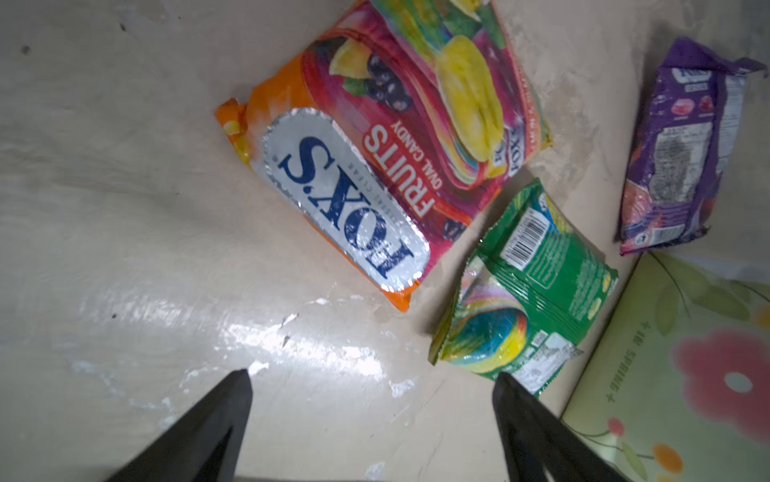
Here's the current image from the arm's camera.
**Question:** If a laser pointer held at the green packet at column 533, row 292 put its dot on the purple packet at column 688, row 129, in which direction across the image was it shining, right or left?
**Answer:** right

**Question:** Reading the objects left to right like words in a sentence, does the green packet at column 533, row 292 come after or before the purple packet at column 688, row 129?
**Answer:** before

